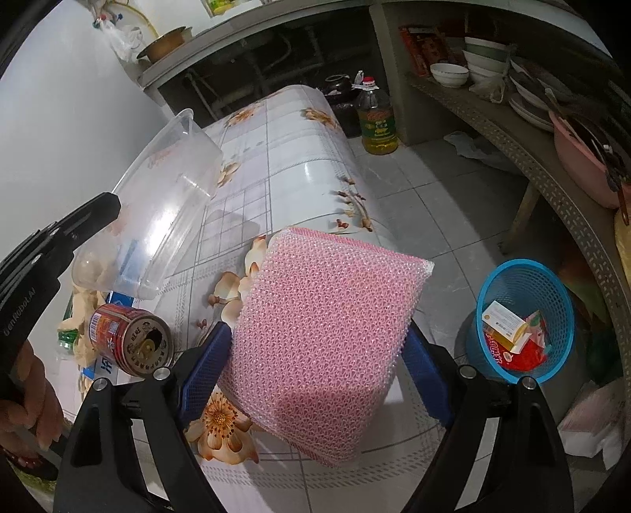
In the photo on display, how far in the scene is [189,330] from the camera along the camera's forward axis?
0.200 meters

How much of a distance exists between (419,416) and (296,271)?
0.117 metres

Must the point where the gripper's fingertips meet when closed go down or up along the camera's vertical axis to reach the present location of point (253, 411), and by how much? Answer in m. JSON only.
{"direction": "down", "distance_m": 0.033}

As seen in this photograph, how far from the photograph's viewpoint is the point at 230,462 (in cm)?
12.5

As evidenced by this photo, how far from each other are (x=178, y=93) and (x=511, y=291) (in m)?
1.566

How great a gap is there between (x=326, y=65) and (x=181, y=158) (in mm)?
1297

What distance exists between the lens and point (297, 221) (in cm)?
22.3

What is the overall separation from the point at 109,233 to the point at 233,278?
0.121 metres

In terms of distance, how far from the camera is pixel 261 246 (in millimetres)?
223

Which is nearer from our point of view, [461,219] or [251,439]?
[251,439]

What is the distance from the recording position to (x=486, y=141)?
0.725 meters

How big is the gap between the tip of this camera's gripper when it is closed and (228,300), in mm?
106

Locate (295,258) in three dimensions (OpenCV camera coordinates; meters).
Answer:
(-0.008, -0.001, 0.119)

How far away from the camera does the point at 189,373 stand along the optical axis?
7.1cm

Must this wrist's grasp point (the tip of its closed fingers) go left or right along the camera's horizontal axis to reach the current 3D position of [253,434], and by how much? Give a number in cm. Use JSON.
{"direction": "left", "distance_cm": 4.2}

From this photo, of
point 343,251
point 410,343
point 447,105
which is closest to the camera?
point 410,343

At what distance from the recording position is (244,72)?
1043 mm

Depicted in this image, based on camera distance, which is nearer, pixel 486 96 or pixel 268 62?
pixel 486 96

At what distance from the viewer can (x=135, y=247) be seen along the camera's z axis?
0.133 m

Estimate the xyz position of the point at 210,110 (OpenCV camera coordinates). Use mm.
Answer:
(-638, -947, 1213)

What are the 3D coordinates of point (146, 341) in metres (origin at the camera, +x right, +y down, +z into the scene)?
(-0.142, 0.069, 0.164)

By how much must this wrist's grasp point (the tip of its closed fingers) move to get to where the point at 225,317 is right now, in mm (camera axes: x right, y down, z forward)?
(-76, 12, 66)

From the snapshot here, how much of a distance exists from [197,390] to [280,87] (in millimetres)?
1429

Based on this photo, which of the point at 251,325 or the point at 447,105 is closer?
the point at 251,325

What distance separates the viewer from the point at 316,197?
23.4 centimetres

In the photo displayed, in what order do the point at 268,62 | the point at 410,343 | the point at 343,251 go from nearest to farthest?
the point at 410,343
the point at 343,251
the point at 268,62
